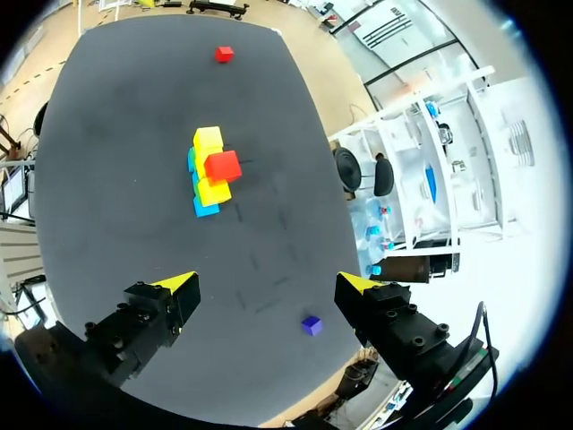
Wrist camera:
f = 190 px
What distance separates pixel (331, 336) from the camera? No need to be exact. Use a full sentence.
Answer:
In this image, the depth of pixel (331, 336) is roughly 15 in.
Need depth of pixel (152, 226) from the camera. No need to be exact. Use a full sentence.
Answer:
In camera coordinates, pixel (152, 226) has a depth of 9 in.
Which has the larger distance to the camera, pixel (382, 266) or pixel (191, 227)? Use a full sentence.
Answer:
For pixel (382, 266) versus pixel (191, 227), the deeper object is pixel (382, 266).
